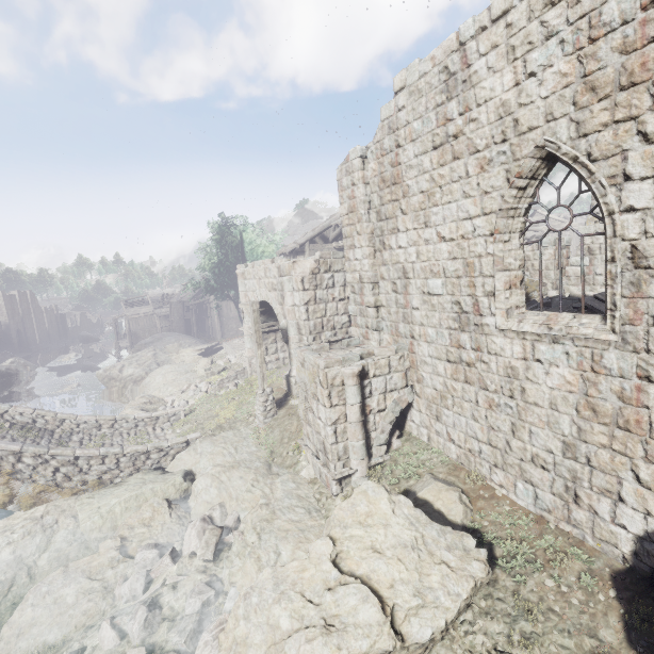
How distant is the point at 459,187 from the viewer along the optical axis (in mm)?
7292

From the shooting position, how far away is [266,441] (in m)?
12.9

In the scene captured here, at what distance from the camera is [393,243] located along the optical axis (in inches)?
370

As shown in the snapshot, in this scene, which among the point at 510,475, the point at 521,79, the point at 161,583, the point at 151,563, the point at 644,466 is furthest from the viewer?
the point at 151,563

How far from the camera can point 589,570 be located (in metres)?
5.66

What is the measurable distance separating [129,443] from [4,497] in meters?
3.99

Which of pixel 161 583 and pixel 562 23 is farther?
pixel 161 583

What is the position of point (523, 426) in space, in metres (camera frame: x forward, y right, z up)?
(6.80, 3.95, -1.99)

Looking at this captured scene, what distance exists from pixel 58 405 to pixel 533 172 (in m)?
35.7

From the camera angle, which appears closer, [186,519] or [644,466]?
[644,466]

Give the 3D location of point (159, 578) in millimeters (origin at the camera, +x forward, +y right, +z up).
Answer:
(8127, -3919, -5889)

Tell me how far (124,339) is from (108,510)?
75356 mm

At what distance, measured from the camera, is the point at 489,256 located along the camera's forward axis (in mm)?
6973

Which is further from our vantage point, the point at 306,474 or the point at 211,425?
the point at 211,425

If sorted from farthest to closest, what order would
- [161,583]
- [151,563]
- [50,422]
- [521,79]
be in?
[50,422] → [151,563] → [161,583] → [521,79]

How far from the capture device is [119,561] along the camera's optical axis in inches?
347

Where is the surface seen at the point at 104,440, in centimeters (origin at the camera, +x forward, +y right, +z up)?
(1446, -926, -472)

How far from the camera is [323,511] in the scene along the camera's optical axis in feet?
28.9

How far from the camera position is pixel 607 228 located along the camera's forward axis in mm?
5105

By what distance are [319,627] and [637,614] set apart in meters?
4.66

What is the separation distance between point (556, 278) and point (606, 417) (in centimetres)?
1127

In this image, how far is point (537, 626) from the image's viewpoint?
523cm

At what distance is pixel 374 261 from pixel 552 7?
6.16 metres
